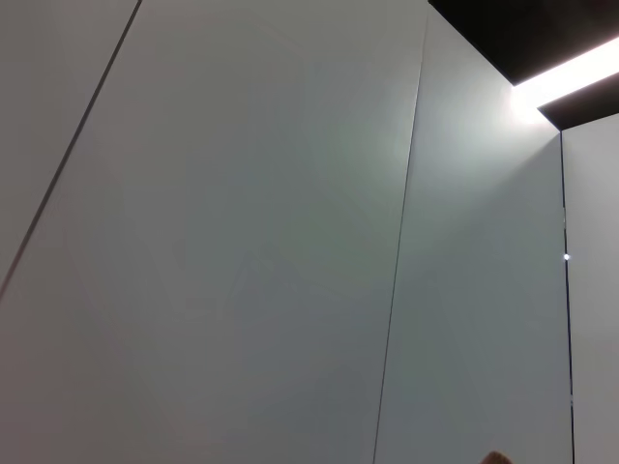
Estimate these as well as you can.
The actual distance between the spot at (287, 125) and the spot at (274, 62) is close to 7cm.
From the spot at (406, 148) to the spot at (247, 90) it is 26cm.
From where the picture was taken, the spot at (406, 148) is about 79cm away.
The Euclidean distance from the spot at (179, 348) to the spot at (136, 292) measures 6cm.
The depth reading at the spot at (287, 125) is 65cm.
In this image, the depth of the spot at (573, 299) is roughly 96cm.
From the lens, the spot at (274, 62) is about 66cm away.
